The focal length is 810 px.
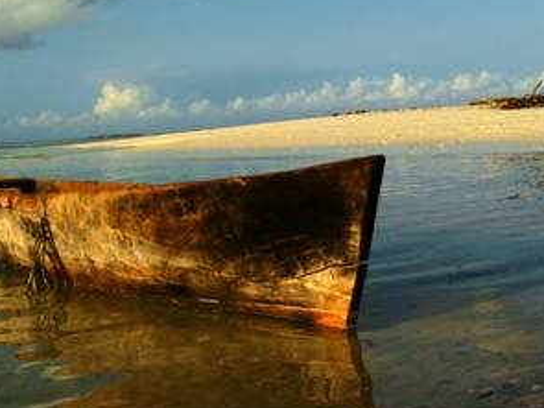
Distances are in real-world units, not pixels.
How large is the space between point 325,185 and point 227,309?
1.57 metres

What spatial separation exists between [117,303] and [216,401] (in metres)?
3.07

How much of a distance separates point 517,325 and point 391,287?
6.00 feet

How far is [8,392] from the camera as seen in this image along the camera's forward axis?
207 inches

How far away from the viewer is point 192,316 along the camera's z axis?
6.87m

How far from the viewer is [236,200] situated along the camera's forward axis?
6.37m

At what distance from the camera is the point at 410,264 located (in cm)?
809

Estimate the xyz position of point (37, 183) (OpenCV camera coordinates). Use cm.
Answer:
(-272, -25, 971)

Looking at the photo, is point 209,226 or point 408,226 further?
point 408,226

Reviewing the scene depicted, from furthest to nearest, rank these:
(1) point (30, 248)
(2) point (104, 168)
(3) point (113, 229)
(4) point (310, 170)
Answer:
(2) point (104, 168)
(1) point (30, 248)
(3) point (113, 229)
(4) point (310, 170)

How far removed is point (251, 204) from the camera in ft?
20.6

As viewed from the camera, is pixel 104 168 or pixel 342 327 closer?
pixel 342 327

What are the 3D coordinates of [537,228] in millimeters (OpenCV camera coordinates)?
(3059, 283, 9130)

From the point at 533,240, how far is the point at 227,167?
14.2 metres

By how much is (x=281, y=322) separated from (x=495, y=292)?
1.78m

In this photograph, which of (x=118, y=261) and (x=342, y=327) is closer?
(x=342, y=327)

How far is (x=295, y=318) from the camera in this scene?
633 cm

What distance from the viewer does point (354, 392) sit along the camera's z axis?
15.3 ft

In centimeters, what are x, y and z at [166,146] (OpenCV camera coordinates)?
(-530, -293, 4153)

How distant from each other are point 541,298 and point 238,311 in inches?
95.4

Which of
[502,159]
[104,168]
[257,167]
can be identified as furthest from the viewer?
[104,168]

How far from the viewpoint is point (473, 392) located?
4409mm

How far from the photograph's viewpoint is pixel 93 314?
7.34 meters
